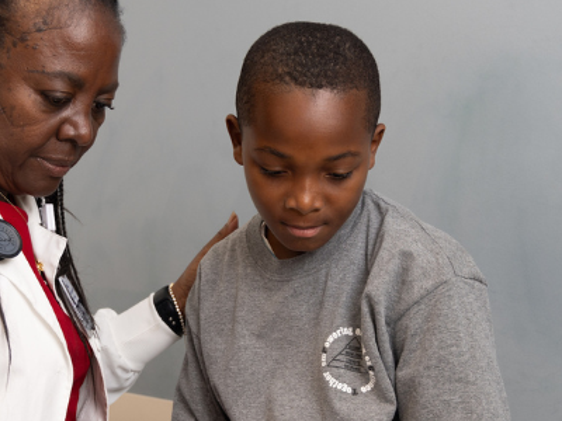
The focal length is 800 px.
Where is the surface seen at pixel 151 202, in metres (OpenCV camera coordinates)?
(-0.35, -0.02, 2.12)

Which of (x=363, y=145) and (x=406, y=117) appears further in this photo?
(x=406, y=117)

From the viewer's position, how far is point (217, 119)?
202 cm

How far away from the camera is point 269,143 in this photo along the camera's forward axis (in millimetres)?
1041

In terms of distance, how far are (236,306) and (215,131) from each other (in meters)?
0.89

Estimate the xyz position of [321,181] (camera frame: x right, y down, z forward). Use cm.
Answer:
(5, -4, 105)

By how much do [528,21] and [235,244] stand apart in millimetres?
814

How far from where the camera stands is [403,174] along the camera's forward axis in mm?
1804

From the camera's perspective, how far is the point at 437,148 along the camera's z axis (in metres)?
1.76

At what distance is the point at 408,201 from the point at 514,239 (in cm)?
24

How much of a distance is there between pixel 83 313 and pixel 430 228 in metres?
0.61

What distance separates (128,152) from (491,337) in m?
1.34

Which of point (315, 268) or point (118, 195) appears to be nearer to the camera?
point (315, 268)

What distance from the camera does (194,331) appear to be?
1.30m

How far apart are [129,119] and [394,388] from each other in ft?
4.33

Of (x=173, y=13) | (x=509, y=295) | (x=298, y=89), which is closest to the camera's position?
(x=298, y=89)

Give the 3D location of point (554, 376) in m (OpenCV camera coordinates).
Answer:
(0.57, 0.35, 1.71)

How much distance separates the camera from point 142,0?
2105 millimetres

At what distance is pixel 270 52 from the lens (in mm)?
1080

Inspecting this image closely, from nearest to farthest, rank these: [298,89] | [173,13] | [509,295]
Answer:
[298,89]
[509,295]
[173,13]

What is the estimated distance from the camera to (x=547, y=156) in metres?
1.68

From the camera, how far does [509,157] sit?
1.70 metres
